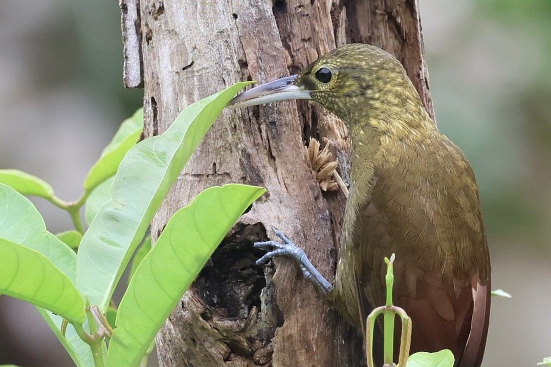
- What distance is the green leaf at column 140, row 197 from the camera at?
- Looks like 30.7 cm.
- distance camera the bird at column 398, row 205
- About 40.2 cm.
